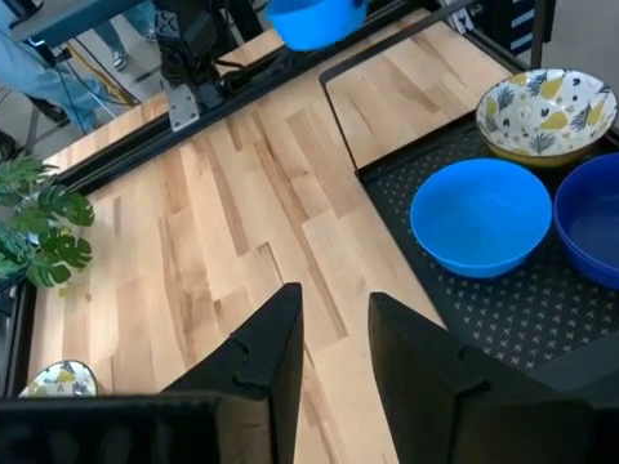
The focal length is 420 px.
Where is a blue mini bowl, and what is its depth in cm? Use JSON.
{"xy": [312, 23], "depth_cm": 42.4}
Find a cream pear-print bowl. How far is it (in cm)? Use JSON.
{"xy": [547, 110], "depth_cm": 43.8}
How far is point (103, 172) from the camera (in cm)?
70.1
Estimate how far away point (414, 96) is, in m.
0.553
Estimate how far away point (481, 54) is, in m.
0.549
